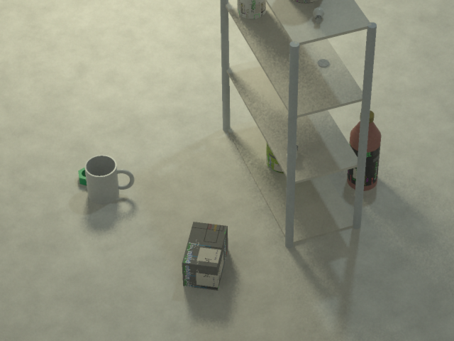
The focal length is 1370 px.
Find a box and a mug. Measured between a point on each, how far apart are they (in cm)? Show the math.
Box: at (205, 256), depth ≈ 282.2 cm
Mug: at (104, 179), depth ≈ 298.1 cm
Difference across the image ≈ 27.1 cm
Depth difference = 298.1 − 282.2 = 15.9 cm
Total distance = √(difference across the image² + depth difference²) = √(27.1² + 15.9²) = 31.4 cm
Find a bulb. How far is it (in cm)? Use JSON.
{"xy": [318, 14], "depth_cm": 258.9}
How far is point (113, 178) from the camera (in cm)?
299.9
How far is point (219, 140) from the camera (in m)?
3.18
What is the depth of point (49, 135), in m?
3.20
